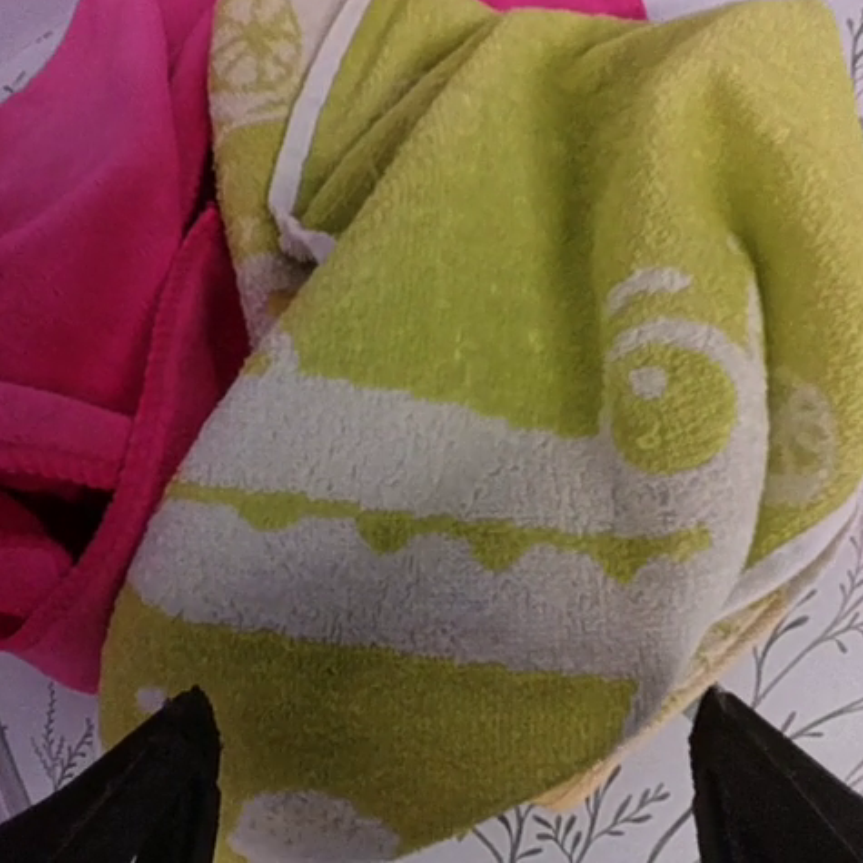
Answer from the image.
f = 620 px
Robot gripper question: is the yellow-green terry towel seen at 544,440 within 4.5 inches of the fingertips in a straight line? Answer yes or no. Yes
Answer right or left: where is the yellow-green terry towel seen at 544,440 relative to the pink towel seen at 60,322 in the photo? Right
